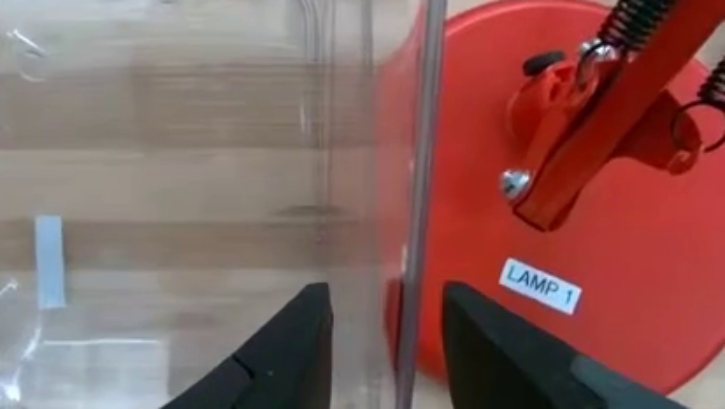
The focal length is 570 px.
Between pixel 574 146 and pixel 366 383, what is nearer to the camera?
pixel 574 146

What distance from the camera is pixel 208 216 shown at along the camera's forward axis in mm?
203

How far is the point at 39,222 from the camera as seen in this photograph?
0.197 m

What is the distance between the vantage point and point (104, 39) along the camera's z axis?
0.684 feet

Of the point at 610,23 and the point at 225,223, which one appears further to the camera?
the point at 225,223

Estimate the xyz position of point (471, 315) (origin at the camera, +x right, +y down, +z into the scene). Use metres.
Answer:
(0.017, 0.017, 0.090)

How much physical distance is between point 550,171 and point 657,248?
7.7cm

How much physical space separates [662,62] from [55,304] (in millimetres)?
196

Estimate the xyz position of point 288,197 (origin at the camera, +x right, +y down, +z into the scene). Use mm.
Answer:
(-27, -3, 206)

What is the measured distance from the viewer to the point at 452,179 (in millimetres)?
187

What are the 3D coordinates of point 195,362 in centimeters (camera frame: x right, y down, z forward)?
(-5.8, 5.5, 19.5)

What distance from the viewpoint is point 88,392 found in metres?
0.191

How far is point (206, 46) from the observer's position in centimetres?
21.2

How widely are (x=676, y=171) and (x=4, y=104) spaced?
21.4 centimetres

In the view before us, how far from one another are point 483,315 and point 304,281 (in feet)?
0.393

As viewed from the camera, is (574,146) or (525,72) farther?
(525,72)

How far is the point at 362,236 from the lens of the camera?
0.671ft

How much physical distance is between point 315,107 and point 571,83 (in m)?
0.101

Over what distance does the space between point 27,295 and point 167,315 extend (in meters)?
0.049

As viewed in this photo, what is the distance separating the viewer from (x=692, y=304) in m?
0.191

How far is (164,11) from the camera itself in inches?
8.35
